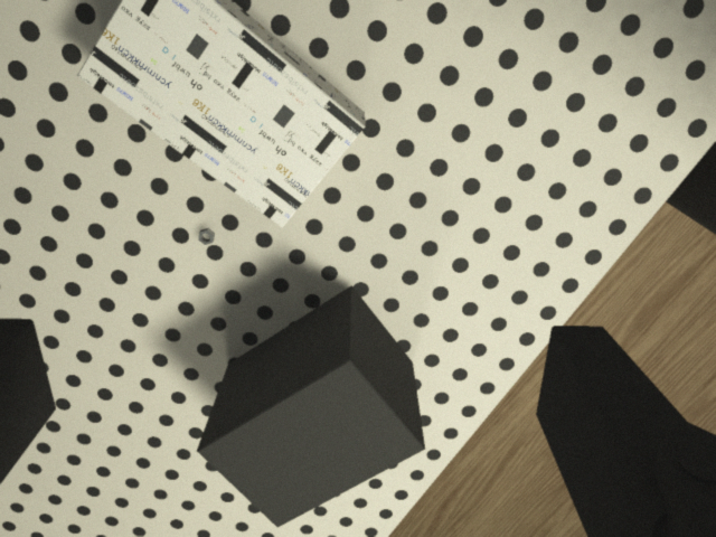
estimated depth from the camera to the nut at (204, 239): 39.6 centimetres
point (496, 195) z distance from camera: 38.5 centimetres
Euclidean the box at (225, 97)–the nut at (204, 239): 11.4 centimetres
